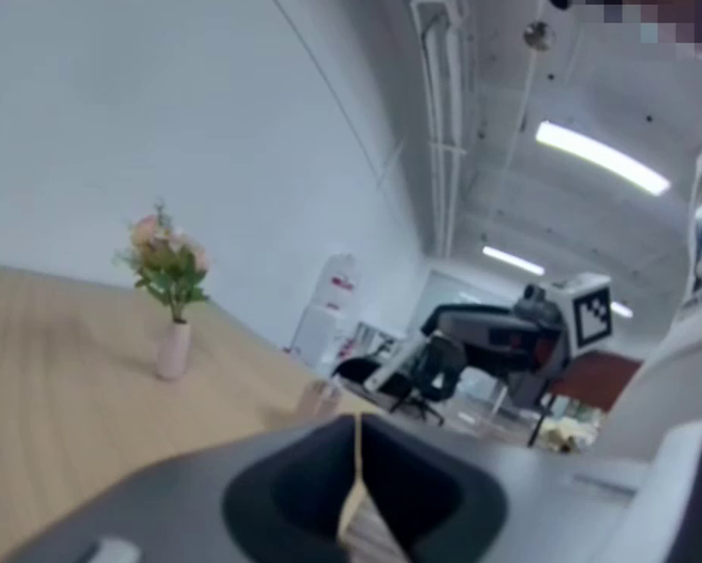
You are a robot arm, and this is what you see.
Q1. Which has the larger distance to the camera, the point at <154, 436> or the holder at <316, 398>? Write "not visible" for anything that's not in the picture.
A1. holder at <316, 398>

Q2. the depth at the point at <492, 125> in meters?
A2. 2.426

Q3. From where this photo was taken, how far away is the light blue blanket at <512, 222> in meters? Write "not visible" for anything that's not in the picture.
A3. not visible

